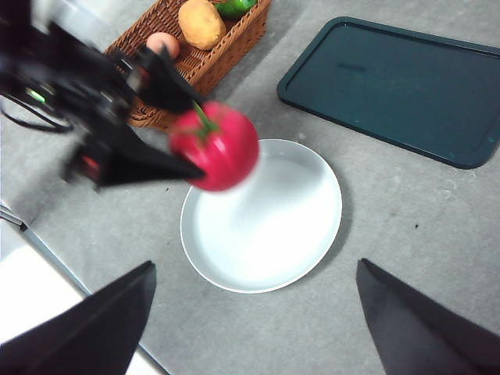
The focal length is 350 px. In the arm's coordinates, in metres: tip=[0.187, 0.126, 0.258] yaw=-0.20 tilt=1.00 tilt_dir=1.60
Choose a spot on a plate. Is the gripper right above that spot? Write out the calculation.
Plate: pixel (266, 226)
Going straight down, the gripper lands at: (343, 362)
Gap right in the image ≈ -0.064 m
Gap up in the image ≈ 0.135 m
Image right, in the arm's axes = (cos(yaw), sin(yaw)) = (cos(-0.20), sin(-0.20)) = (0.980, -0.199)
Image up, in the arm's axes = (-sin(yaw), cos(yaw)) = (0.199, 0.980)
Move = gap right · image right + gap up · image up = -0.064 · (0.980, -0.199) + 0.135 · (0.199, 0.980) = (-0.036, 0.145) m
New position = tip + move = (0.187, 0.126) + (-0.036, 0.145) = (0.151, 0.271) m
Distance to move = √((-0.036)² + 0.145²) = 0.149 m
Lined up (within 0.02 m)? 0.149 ≥ 0.02, so no
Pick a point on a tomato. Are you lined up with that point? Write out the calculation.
Tomato: pixel (219, 148)
Going straight down, the gripper lands at: (343, 362)
Gap right in the image ≈ -0.052 m
Gap up in the image ≈ 0.123 m
Image right, in the arm's axes = (cos(yaw), sin(yaw)) = (cos(-0.20), sin(-0.20)) = (0.980, -0.199)
Image up, in the arm's axes = (-sin(yaw), cos(yaw)) = (0.199, 0.980)
Move = gap right · image right + gap up · image up = -0.052 · (0.980, -0.199) + 0.123 · (0.199, 0.980) = (-0.026, 0.131) m
New position = tip + move = (0.187, 0.126) + (-0.026, 0.131) = (0.161, 0.257) m
Distance to move = √((-0.026)² + 0.131²) = 0.134 m
Lined up (within 0.02 m)? 0.134 ≥ 0.02, so no
